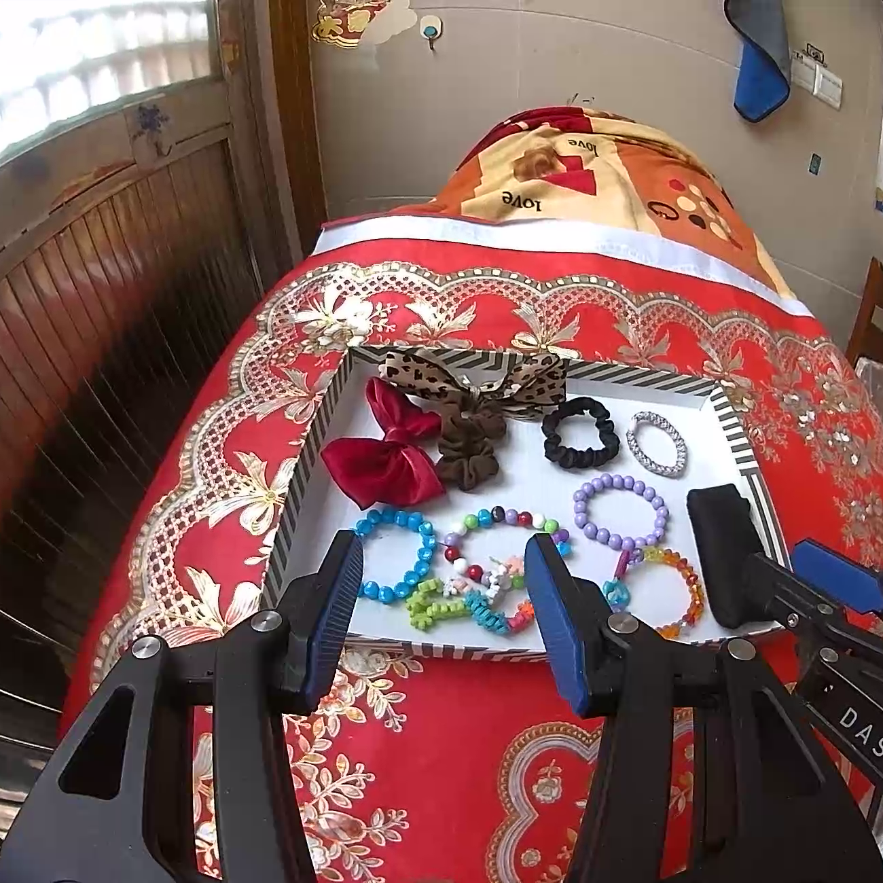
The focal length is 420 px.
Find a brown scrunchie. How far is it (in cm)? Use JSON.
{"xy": [467, 461], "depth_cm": 28.1}
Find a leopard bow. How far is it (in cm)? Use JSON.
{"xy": [532, 388], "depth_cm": 31.7}
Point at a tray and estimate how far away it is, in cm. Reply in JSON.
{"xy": [693, 403], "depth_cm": 33.5}
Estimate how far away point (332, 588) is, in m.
0.093
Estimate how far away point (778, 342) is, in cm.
39.8
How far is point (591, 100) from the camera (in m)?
0.515
